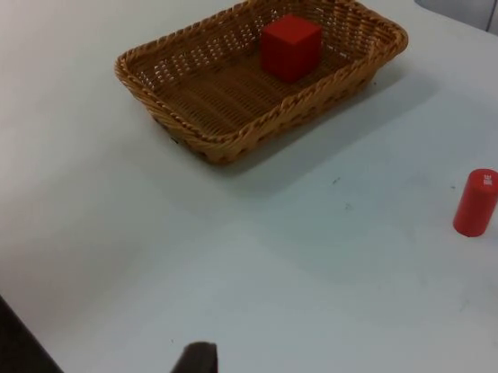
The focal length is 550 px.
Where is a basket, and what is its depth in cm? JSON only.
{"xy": [200, 80], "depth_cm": 64.0}
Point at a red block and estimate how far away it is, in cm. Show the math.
Location: (289, 39)
Endpoints: (261, 48), (320, 48)
Span in pixels = 320 - 261 = 59 px
Actual span ≈ 6.7 cm
Depth = focal length * actual span / span in pixels = 550 * 6.7 / 59 = 62.5 cm
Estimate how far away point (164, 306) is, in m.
0.45
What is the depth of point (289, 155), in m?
0.57
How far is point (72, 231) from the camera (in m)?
0.51
